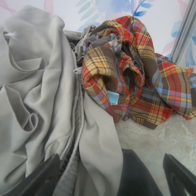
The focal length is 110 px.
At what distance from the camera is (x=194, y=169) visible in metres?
0.156

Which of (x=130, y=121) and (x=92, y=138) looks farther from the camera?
(x=130, y=121)

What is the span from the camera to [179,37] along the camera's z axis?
37.3cm

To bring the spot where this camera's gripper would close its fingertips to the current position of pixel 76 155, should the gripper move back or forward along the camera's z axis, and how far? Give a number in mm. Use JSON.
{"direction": "forward", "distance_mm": 19}

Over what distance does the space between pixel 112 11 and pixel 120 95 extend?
335 millimetres

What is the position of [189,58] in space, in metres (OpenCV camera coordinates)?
(0.338, -0.135, 0.364)

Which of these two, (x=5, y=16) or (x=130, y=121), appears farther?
(x=5, y=16)

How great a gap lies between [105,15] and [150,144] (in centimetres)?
39.2

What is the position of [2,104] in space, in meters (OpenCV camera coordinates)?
(-0.086, 0.006, 0.112)

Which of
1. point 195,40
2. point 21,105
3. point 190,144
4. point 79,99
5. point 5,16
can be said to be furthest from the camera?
point 5,16

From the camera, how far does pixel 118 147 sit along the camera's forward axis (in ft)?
0.403

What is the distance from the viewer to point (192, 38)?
1.151ft

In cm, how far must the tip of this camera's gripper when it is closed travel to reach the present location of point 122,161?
3.4

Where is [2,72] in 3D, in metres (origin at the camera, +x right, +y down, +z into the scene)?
(-0.095, -0.025, 0.124)

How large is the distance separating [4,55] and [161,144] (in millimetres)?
247

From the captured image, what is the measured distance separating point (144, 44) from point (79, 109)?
0.173 m

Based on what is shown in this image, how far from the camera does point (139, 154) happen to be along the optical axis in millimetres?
180

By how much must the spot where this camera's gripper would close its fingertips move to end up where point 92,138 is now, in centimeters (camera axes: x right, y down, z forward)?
(-1.6, -1.0, 2.6)

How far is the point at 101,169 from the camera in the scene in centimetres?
11.0

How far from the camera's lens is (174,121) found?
0.705 feet

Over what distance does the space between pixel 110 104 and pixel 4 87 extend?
0.114 m

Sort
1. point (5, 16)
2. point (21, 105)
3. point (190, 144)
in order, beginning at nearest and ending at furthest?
point (21, 105) < point (190, 144) < point (5, 16)

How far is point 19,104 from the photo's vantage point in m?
0.114

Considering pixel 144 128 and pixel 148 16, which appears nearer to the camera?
pixel 144 128

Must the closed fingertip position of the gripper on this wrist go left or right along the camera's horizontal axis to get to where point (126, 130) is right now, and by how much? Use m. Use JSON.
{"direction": "right", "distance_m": 0.045}

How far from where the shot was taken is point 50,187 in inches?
2.88

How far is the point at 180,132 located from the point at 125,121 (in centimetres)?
11.0
